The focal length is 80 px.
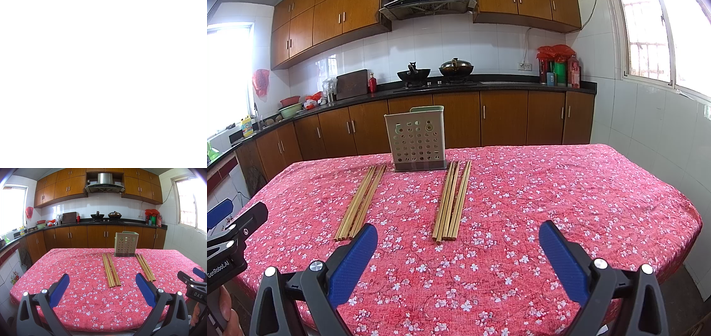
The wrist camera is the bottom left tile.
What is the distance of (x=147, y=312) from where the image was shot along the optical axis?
14.8 centimetres

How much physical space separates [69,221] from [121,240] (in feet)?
6.34

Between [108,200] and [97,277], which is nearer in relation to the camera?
[97,277]

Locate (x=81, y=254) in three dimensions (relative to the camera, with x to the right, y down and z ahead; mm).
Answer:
(-136, 10, 485)

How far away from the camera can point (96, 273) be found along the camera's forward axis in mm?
326

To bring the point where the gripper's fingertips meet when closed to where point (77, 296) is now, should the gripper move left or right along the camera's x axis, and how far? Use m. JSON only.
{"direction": "left", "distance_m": 0.080}

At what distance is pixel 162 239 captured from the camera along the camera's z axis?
1583 millimetres

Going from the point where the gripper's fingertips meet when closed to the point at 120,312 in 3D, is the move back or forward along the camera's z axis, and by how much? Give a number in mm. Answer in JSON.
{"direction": "forward", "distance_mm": 33}

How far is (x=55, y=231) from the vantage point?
151.1cm

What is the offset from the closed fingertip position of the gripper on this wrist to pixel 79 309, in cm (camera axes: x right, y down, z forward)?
(-6.4, 12.2, 4.0)

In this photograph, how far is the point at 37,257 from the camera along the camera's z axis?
1320 millimetres

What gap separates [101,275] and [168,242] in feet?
6.64

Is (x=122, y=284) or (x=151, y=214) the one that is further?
(x=151, y=214)

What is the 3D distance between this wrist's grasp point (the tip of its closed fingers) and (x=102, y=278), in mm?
180

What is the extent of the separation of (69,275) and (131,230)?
1.53 metres

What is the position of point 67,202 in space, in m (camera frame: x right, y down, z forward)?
(-1.002, -1.415, 1.741)

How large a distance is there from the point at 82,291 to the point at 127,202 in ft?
7.39

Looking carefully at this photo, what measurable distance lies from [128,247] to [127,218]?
1823 mm

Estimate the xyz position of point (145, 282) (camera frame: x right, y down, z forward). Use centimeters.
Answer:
(5.5, 3.9, 8.6)

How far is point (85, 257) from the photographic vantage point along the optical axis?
453 millimetres

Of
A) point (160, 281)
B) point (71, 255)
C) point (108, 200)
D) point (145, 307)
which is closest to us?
point (145, 307)

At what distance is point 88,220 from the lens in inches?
77.10

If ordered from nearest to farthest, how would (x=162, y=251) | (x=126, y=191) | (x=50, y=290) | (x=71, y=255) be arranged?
(x=50, y=290) → (x=71, y=255) → (x=162, y=251) → (x=126, y=191)

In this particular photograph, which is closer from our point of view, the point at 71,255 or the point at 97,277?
the point at 97,277

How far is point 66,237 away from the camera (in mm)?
1571

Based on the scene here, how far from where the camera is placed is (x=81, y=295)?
218 mm

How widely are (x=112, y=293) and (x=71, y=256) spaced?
1.091 ft
